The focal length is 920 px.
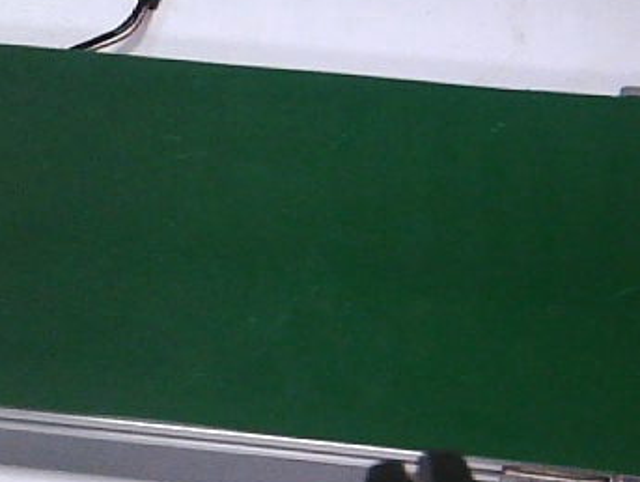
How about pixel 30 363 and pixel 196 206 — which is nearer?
pixel 30 363

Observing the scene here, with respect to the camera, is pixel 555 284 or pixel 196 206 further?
pixel 196 206

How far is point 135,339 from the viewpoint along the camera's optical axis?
0.318m

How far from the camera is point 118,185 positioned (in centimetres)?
35.0

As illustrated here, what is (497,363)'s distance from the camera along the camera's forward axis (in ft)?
0.978

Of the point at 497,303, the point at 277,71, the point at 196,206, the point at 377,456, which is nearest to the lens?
the point at 377,456

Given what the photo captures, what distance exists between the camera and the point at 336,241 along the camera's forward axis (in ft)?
1.078

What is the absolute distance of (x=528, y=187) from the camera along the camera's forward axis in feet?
1.086

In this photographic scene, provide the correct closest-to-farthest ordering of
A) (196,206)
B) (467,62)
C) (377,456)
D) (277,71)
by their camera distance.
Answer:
(377,456) → (196,206) → (277,71) → (467,62)

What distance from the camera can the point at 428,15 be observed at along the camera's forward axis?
473 mm

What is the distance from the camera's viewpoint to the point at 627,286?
0.307 metres

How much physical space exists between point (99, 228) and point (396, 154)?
111 mm

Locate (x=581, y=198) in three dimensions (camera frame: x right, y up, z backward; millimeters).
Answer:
(94, 15, -326)

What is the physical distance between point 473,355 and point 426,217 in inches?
2.21

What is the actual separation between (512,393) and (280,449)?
7.7 cm

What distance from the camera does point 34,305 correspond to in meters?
0.328

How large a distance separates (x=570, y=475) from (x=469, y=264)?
8.0cm

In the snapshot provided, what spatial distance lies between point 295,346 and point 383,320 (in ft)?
0.101

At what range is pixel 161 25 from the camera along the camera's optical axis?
487 mm

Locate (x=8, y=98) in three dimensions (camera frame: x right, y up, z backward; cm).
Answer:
(-12.0, 5.5, -37.6)

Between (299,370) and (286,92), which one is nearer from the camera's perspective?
(299,370)

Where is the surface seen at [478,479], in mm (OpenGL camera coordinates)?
(50, -75, -285)

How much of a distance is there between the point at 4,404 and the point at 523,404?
16.9cm
